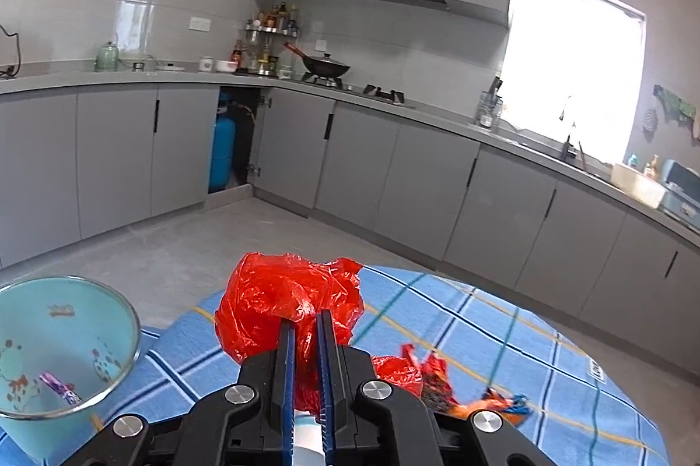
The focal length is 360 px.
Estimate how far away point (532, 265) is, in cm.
156.3
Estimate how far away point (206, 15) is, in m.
2.044
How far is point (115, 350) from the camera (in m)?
0.415
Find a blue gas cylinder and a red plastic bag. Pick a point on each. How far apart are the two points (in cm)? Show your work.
Blue gas cylinder: at (224, 129), depth ≈ 205.1 cm
Red plastic bag: at (267, 289), depth ≈ 13.3 cm
Offset across the image ≈ 77.5 cm
Depth offset = 205.1 − 13.3 = 191.8 cm
Distance = √(offset across the image² + depth offset²) = √(77.5² + 191.8²) = 206.9 cm
